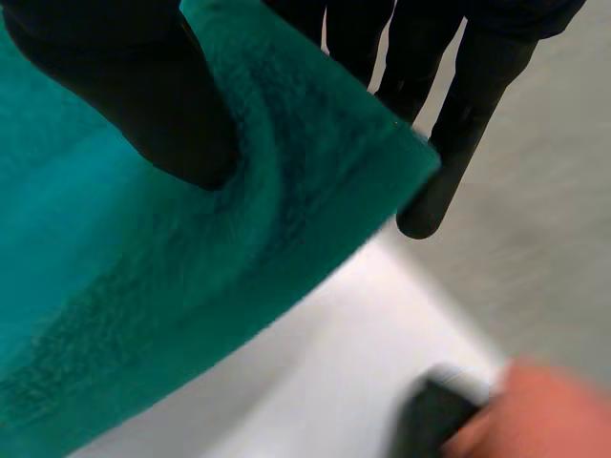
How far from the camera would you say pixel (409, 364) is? 38 cm.
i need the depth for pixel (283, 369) 30 cm.
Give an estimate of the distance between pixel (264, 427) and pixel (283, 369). 5 cm.
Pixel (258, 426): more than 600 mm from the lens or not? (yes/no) No.
